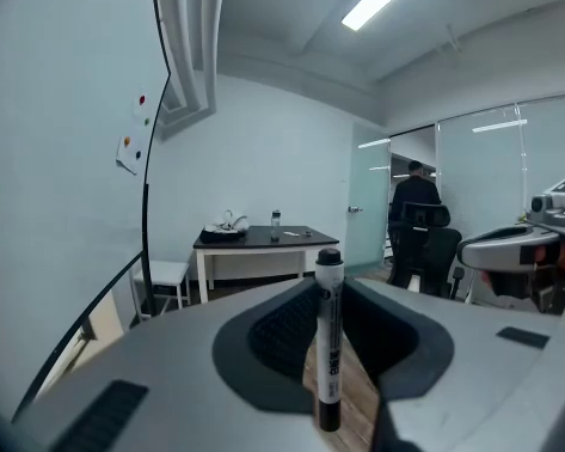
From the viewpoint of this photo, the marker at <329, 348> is 12.0 centimeters away.
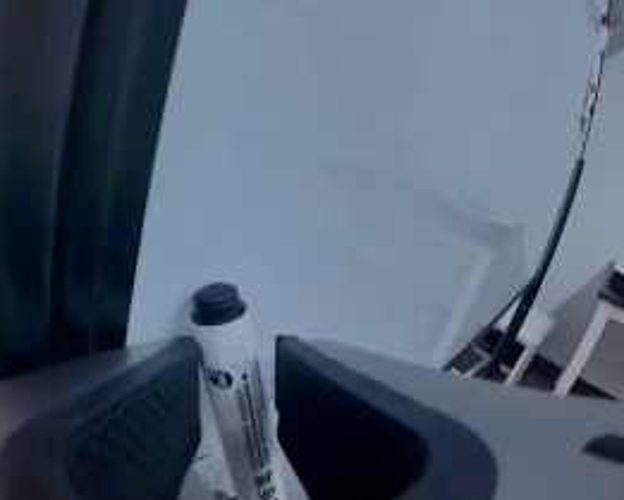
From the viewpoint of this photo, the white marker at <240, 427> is 11.8 centimeters away.
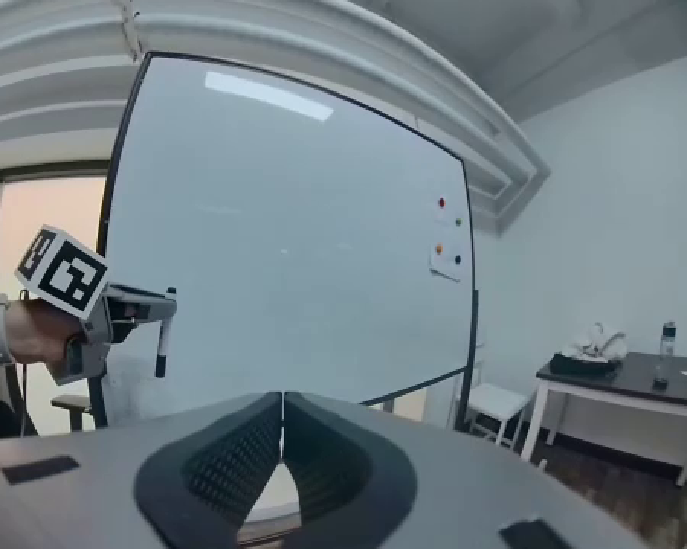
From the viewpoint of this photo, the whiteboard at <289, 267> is 49.3 centimeters away.
